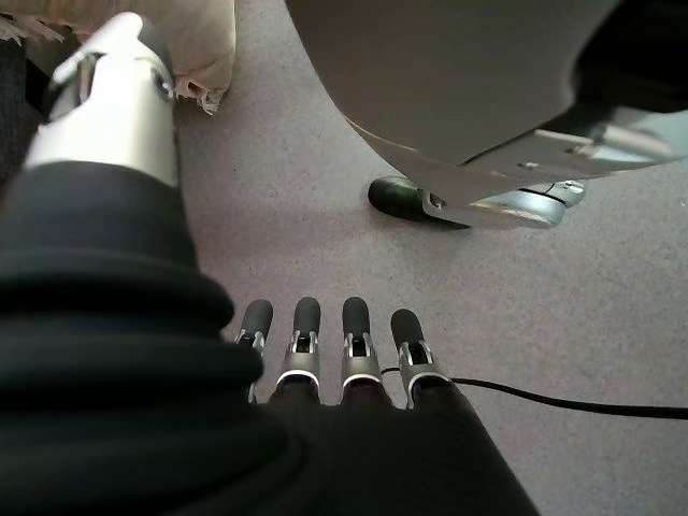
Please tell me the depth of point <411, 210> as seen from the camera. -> The picture puts point <411, 210> at a depth of 0.560m.
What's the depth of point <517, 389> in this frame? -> Measured from the camera, point <517, 389> is 0.548m away.
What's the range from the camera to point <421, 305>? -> The distance from the camera to point <421, 305> is 0.564m.
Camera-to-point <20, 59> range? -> The camera depth at point <20, 59> is 0.483m.
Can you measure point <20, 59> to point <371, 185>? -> The straight-line distance between point <20, 59> and point <371, 185> is 0.538m.
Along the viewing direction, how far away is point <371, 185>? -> From the viewpoint of this photo, point <371, 185> is 0.575m away.
